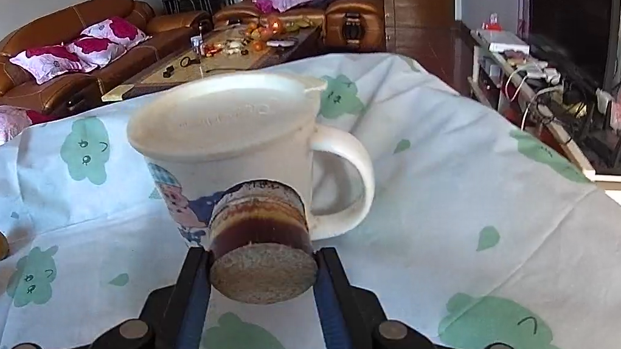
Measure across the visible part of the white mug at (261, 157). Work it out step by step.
Physical size ≈ 10.5 cm
Edge pixels: (148, 167), (364, 149)
Size in pixels = sqrt((364 - 148)^2 + (167 - 149)^2) = 217 px
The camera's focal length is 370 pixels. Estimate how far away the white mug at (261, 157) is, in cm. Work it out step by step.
Distance = focal length * physical size / size in pixels = 370 * 10.5 / 217 = 17.9 cm
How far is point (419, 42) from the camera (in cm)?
340.5
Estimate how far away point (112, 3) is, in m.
3.17
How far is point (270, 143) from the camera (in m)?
0.16
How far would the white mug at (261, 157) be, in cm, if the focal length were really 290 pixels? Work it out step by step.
Distance = focal length * physical size / size in pixels = 290 * 10.5 / 217 = 14.0 cm
